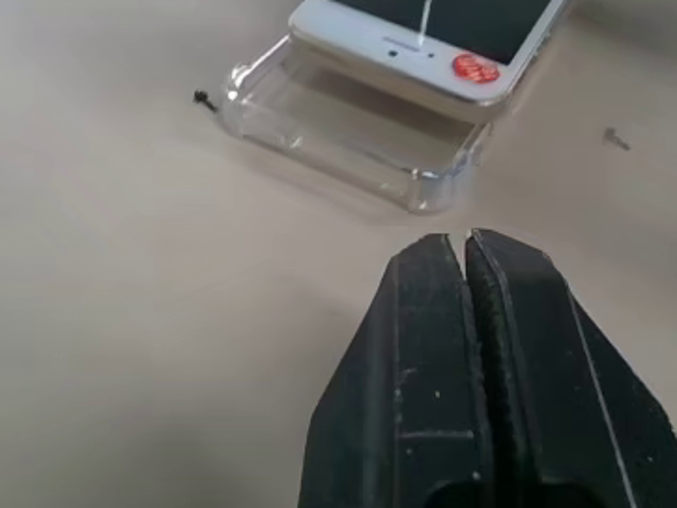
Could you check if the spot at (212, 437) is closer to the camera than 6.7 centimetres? No
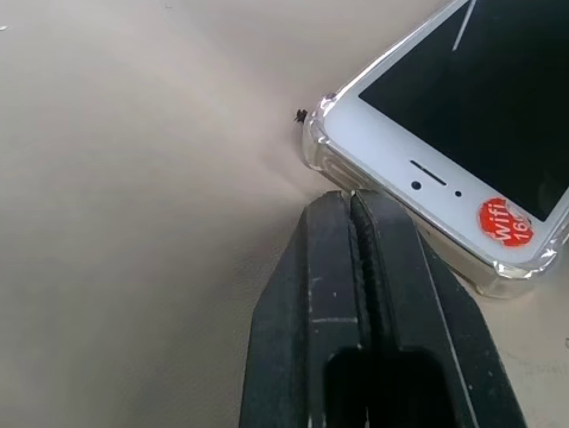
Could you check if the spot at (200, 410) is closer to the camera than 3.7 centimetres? No
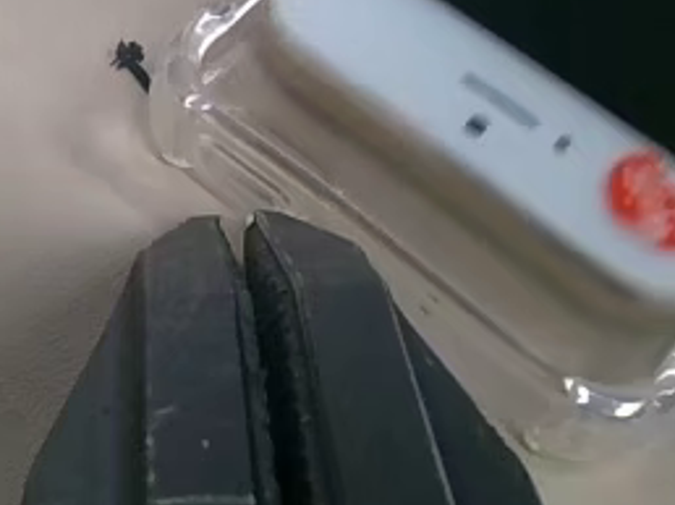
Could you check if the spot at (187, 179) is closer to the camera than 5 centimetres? No
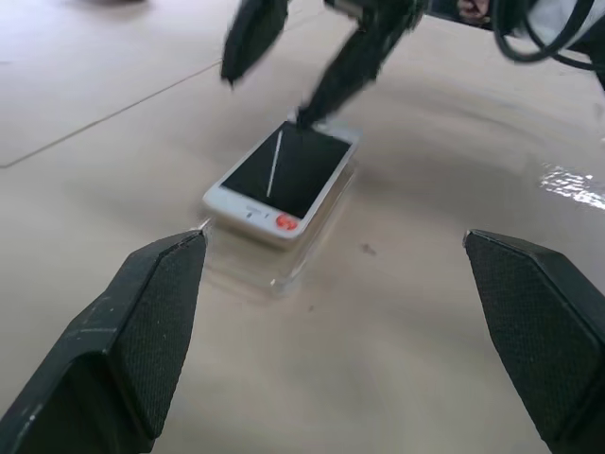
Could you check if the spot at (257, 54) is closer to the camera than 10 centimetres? No
